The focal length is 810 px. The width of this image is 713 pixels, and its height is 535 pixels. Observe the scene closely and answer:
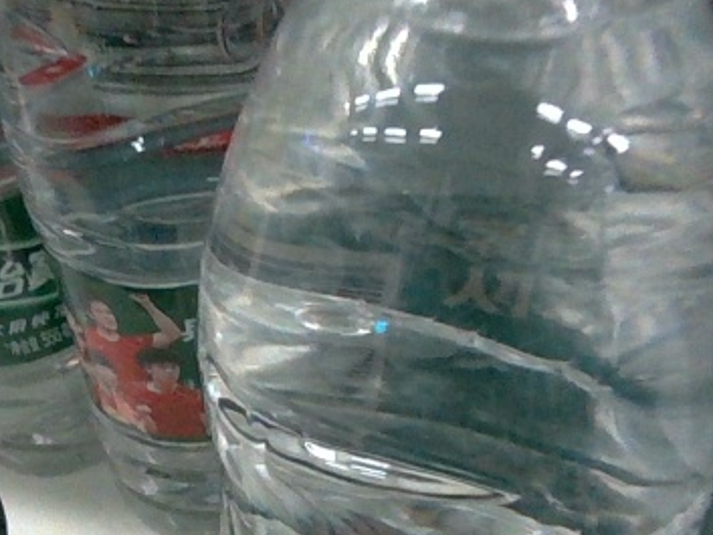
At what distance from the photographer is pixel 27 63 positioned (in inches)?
5.20

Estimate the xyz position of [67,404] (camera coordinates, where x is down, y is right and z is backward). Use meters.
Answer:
(0.040, -0.084, -0.225)

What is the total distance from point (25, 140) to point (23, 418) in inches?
4.37

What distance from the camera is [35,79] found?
0.133 m

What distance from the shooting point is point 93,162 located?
0.139m

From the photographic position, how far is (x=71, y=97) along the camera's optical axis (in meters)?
0.134

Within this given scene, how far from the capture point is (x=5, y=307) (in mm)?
193

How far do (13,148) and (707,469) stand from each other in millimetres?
125

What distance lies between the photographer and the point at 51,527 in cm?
23.9

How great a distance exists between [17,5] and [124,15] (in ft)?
0.061

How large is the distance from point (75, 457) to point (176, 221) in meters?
0.129

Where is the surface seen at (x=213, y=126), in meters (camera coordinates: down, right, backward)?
(-0.024, -0.025, -0.140)

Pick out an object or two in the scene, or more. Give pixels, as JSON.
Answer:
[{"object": "bottle", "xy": [487, 392]}]

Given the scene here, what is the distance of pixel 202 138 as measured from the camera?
14.0 centimetres

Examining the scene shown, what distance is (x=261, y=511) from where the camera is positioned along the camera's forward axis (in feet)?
0.274
